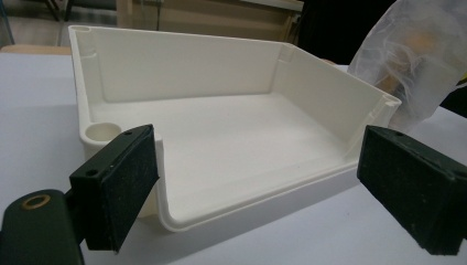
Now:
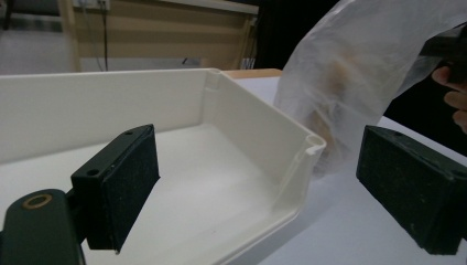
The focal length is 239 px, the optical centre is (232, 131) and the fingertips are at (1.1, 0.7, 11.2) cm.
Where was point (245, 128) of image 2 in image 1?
[315, 95]
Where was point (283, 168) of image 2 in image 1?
[353, 127]
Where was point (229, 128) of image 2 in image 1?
[298, 96]
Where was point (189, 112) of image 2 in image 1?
[260, 80]
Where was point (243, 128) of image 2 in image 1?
[314, 95]
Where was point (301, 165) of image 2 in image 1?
[377, 118]
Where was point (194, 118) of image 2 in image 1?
[264, 87]
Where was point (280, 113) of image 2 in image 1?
[354, 78]
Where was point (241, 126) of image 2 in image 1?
[312, 93]
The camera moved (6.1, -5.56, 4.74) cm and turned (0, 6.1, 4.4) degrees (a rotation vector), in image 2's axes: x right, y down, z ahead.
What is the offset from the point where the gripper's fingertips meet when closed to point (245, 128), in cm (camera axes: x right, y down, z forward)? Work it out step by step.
Same point in image 1: (315, 95)
Lens distortion: small
Corrected for the turn = (315, 95) rotated by (0, -6.1, -4.4) degrees = (285, 91)
Shift in x = 285 - 245 = 40 px
Pixels from centre = 285 - 232 = 53 px
Depth = (focal length · move right - pixels from centre · move ahead) / shift = (239 · 6.1 - 53 · 4.74) / 40 = (1457.9 - 251.22) / 40 = 1206.68 / 40 = 30.2 cm
Right of the camera = (x - centre x) · depth / focal length = (245 - 232) · 30.2 / 239 = 1.6 cm
Down from the camera = (y - centre y) · depth / focal length = (128 - 131) · 30.2 / 239 = -0.4 cm
Offset = (right, down, depth) - fingertips = (1.6, -0.4, 30.2) - (1.1, 0.7, 11.2) = (0.5, -1.1, 19.0) cm
Would closing now pinch that exact spot? no
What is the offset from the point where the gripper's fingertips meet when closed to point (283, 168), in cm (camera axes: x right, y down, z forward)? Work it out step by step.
Same point in image 1: (353, 127)
Lens distortion: small
Corrected for the turn = (353, 127) rotated by (0, -6.1, -4.4) degrees = (322, 119)
Shift in y = 119 - 168 = -49 px
Pixels from centre = 119 - 131 = -12 px
Depth = (focal length · move down - pixels from centre · move ahead) / shift = (239 · (-5.56) - (-12) · 4.74) / (-49) = (-1328.84 - (-56.88)) / (-49) = -1271.96 / (-49) = 26.0 cm
Right of the camera = (x - centre x) · depth / focal length = (283 - 232) · 26.0 / 239 = 5.5 cm
Down from the camera = (y - centre y) · depth / focal length = (168 - 131) · 26.0 / 239 = 4.0 cm
Offset = (right, down, depth) - fingertips = (5.5, 4.0, 26.0) - (1.1, 0.7, 11.2) = (4.4, 3.3, 14.8) cm
Would closing now pinch that exact spot? no
